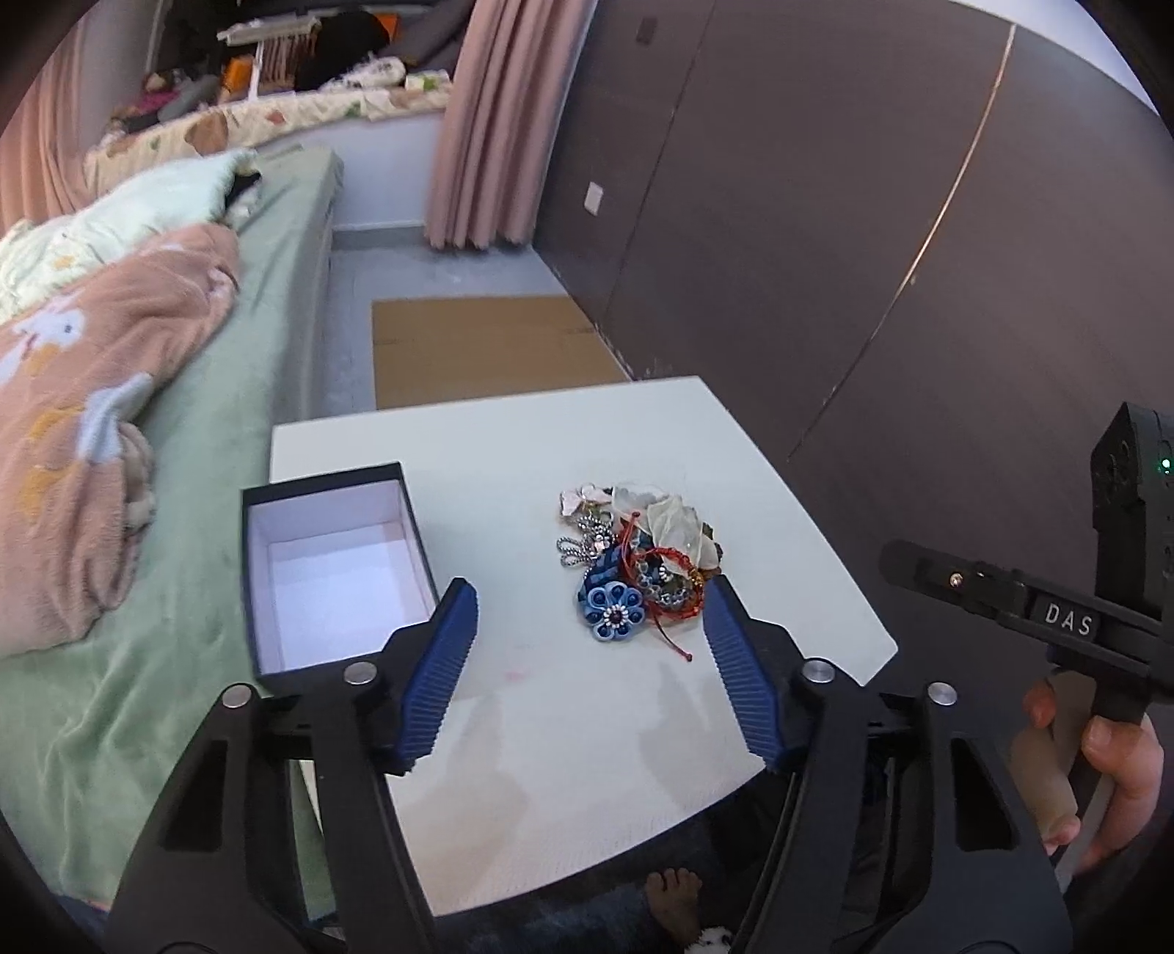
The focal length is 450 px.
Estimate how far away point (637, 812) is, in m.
0.203
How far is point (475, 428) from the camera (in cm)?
37.4
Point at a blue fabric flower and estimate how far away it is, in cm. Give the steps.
Location: (613, 607)
Opposite edges: (587, 621), (642, 602)
Size in the image = sqrt((642 - 587)**2 + (621 - 602)**2) = 58 px
Physical size ~ 3.7 cm
Distance from the camera = focal length * physical size / size in the image = 450 * 3.7 / 58 = 28.7 cm
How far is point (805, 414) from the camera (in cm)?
77.0
